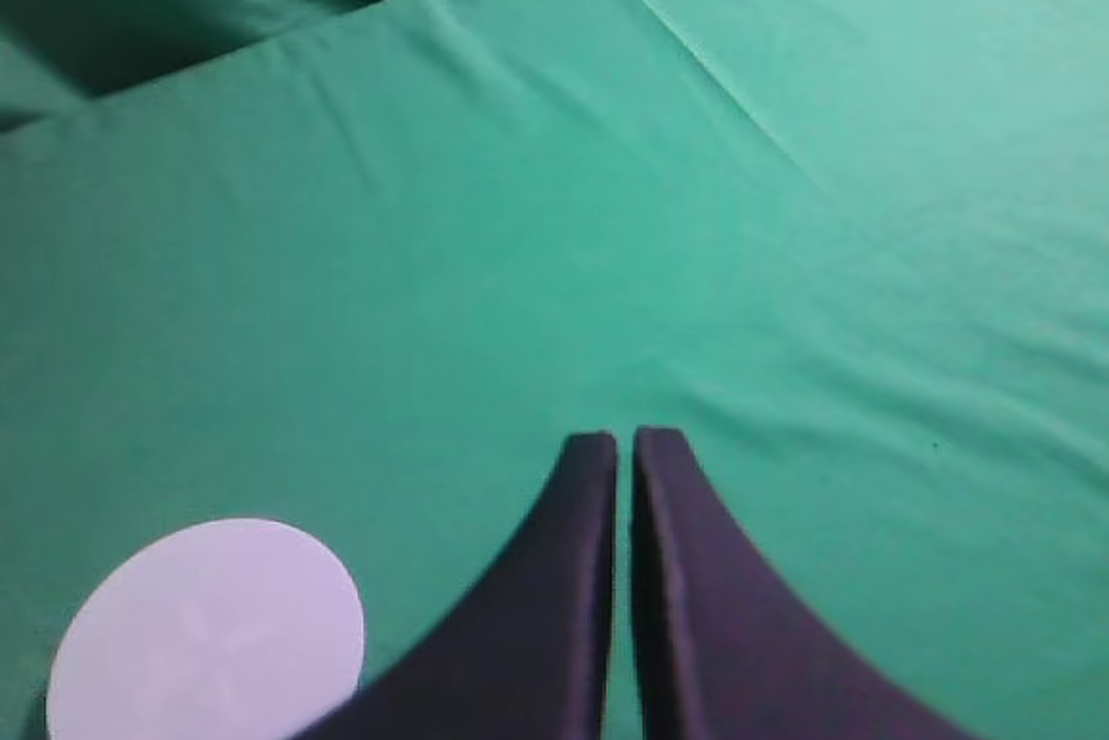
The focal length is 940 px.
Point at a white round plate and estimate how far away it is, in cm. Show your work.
Position in the image: (222, 639)
Endpoints: (67, 631), (364, 631)
Apparent size = 364 - 67 = 297 px
Physical size ≈ 11.9 cm
Depth = focal length × physical size / apparent size = 940 × 11.9 / 297 = 37.7 cm
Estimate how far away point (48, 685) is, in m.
0.386
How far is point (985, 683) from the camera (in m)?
0.357
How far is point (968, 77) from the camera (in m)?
0.581
